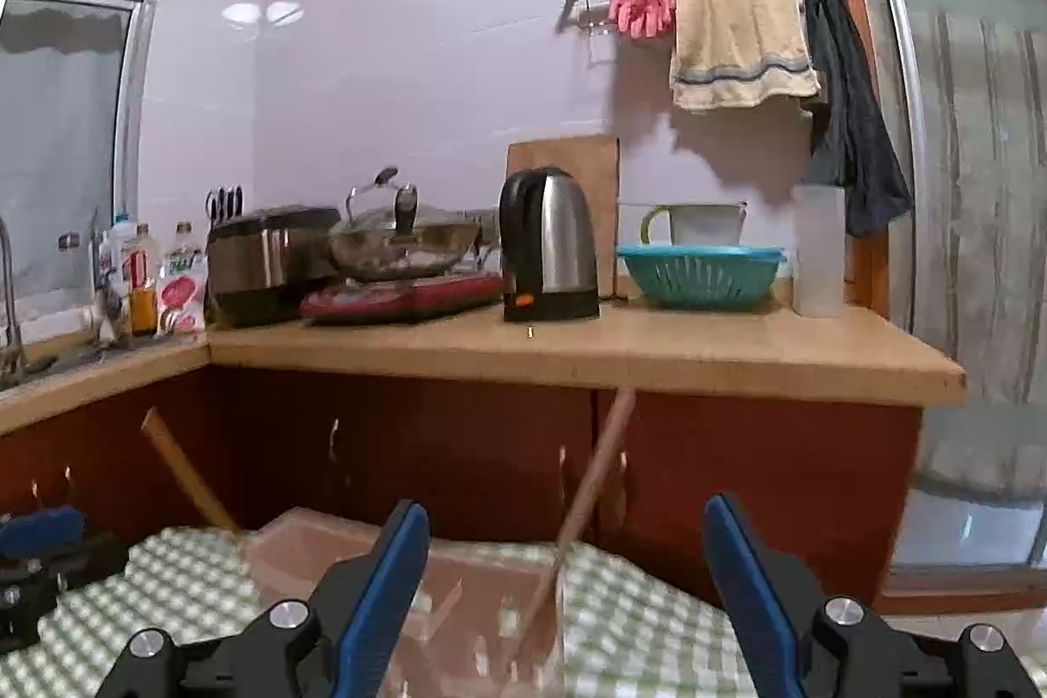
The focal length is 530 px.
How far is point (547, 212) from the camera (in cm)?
72.8
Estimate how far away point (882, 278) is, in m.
0.900
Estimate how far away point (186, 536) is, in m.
0.516
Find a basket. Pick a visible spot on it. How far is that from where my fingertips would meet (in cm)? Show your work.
Where the fingertips would meet: pixel (568, 521), depth: about 12.9 cm
Basket: pixel (671, 275), depth: about 82.1 cm
Ahead = object depth - fingertip depth = 82.1 - 12.9 = 69.2 cm
Right of the fingertips: about 17.1 cm
Down from the fingertips: about -19.7 cm
Straight-line distance = sqrt(ahead^2 + right^2 + down^2) = sqrt(69.2^2 + 17.1^2 + (-19.7)^2) = 74.0 cm
